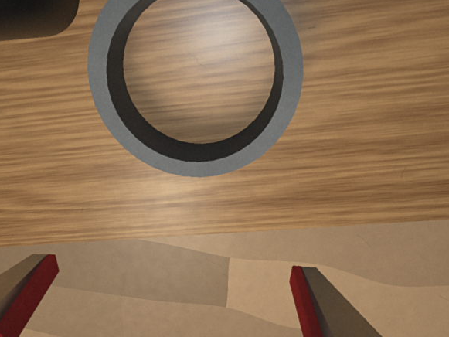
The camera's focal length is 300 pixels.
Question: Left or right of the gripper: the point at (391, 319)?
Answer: right

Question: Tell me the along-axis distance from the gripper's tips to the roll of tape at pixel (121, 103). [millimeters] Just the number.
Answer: 80

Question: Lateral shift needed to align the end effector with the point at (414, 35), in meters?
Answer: right 0.101

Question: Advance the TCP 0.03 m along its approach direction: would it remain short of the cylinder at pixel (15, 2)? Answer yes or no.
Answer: yes

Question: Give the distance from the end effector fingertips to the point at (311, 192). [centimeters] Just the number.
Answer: 11.8

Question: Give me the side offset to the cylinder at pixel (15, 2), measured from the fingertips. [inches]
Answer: left 2.2

